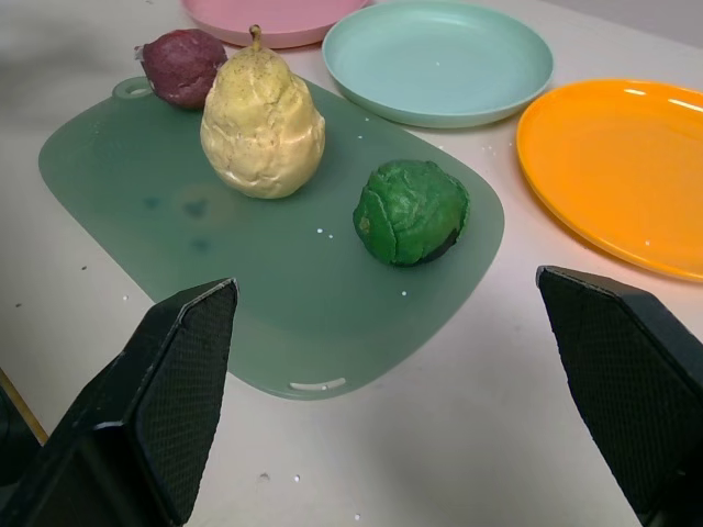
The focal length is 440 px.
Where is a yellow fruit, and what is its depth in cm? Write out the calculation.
Location: (261, 129)
Edges: (216, 74), (306, 182)
Apparent span = √((306 - 216)² + (182 - 74)²) = 141 px
Real span ≈ 7.5 cm
Depth = focal length × real span / apparent span = 440 × 7.5 / 141 = 23.4 cm
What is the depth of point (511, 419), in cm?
19.4
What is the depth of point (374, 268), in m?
0.245
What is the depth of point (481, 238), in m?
0.258
